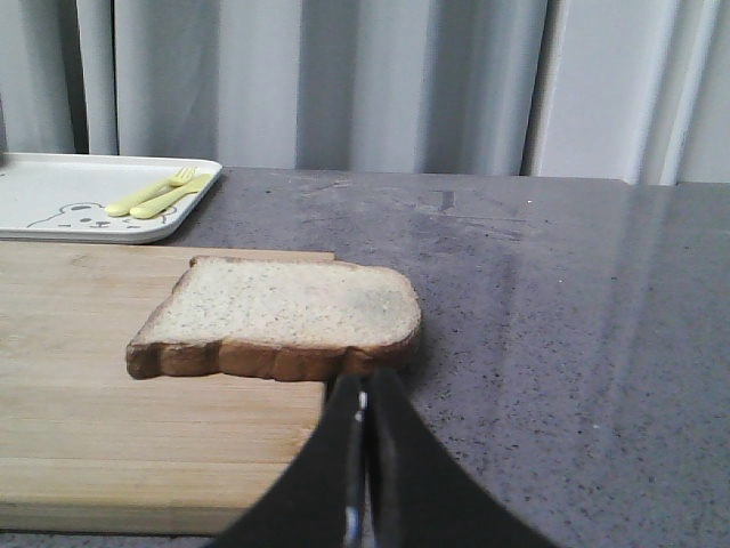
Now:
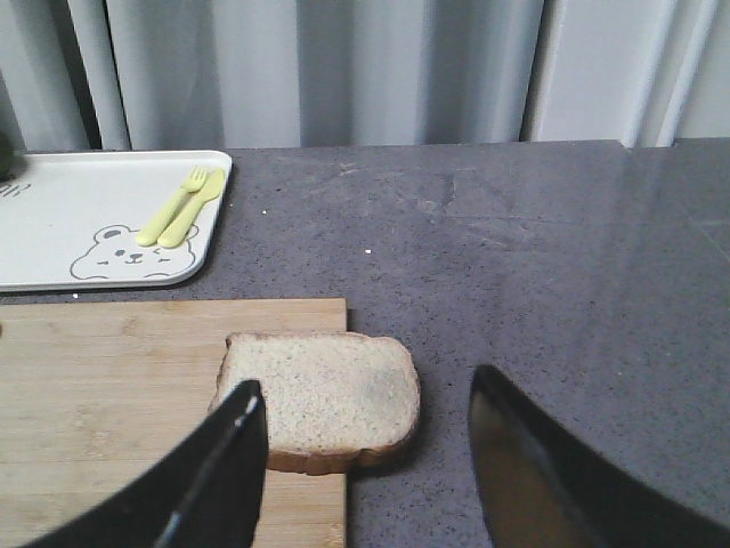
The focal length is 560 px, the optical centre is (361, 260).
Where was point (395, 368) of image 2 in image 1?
[391, 290]
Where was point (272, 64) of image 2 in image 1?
[272, 84]
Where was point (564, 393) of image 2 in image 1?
[593, 343]
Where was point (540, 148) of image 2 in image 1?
[541, 180]
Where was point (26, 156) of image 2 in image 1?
[5, 154]
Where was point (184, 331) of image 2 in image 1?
[142, 265]
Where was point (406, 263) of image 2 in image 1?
[403, 243]
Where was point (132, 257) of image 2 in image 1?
[98, 223]
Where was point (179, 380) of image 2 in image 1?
[127, 301]
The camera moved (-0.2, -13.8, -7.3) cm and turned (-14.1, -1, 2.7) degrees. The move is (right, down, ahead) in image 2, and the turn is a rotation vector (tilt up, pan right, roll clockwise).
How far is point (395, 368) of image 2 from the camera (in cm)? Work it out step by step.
Same point in image 1: (391, 290)
Lens distortion: small
Corrected for the turn = (391, 290) rotated by (14.1, 1, -2.7) degrees = (400, 149)
Shift in y = 149 - 368 = -219 px
Pixels from centre = 149 - 260 = -111 px
Depth = (focal length * move down - pixels from centre * move ahead) / shift = (560 * (-13.8) - (-111) * (-7.3)) / (-219) = (-7728 - 810.3) / (-219) = -8538.3 / (-219) = 39.0 cm
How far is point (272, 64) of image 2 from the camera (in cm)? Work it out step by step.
Same point in image 1: (272, 84)
Lens distortion: small
Corrected for the turn = (272, 84) rotated by (14.1, 1, -2.7) degrees = (260, -78)
Shift in y = -78 - 64 = -142 px
Pixels from centre = -78 - 260 = -338 px
Depth = (focal length * move down - pixels from centre * move ahead) / shift = (560 * (-13.8) - (-338) * (-7.3)) / (-142) = (-7728 - 2467.4) / (-142) = -10195.4 / (-142) = 71.8 cm
